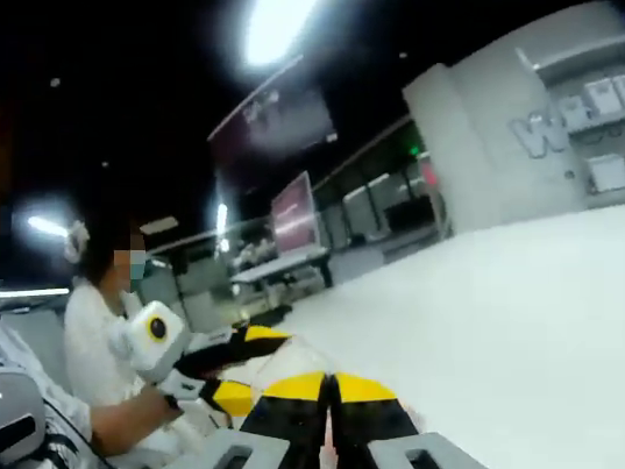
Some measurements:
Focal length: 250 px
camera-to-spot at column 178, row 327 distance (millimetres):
225
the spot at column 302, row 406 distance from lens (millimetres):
73
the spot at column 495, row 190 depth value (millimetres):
2006
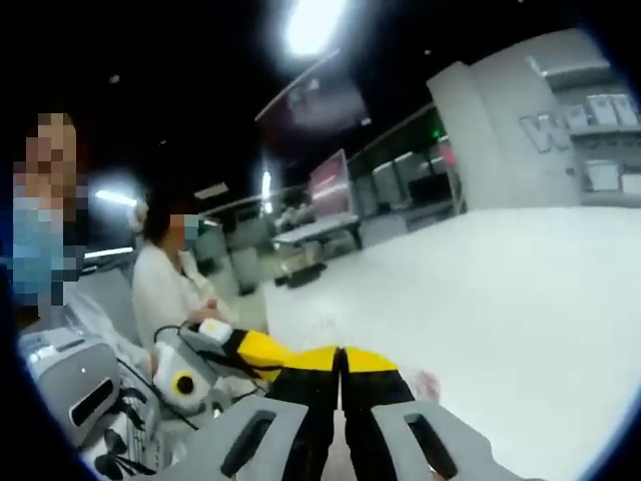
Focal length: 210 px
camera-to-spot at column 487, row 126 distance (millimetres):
1710
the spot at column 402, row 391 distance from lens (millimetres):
64
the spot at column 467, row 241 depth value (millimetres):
549
